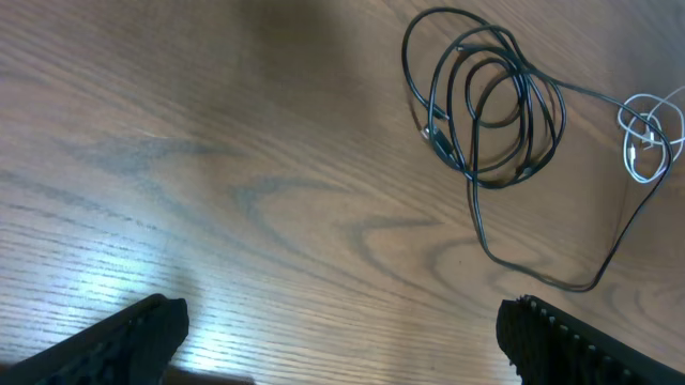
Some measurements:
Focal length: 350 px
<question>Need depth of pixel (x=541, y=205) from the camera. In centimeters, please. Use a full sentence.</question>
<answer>The estimated depth of pixel (x=541, y=205) from the camera is 44.3cm.</answer>
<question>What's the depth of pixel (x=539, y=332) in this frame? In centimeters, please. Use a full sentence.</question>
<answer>The distance between the lens and pixel (x=539, y=332) is 7.8cm.</answer>
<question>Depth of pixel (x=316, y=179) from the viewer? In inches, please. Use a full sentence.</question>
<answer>Pixel (x=316, y=179) has a depth from the camera of 12.7in.</answer>
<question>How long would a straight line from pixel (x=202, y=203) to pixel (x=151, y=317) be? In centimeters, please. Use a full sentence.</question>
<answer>The real-world distance between pixel (x=202, y=203) and pixel (x=151, y=317) is approximately 21.8cm.</answer>
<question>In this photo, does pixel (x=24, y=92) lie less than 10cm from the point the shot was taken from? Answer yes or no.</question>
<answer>No.</answer>
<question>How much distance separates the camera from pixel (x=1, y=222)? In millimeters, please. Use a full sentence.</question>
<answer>Along the camera's viewing axis, pixel (x=1, y=222) is 233mm out.</answer>
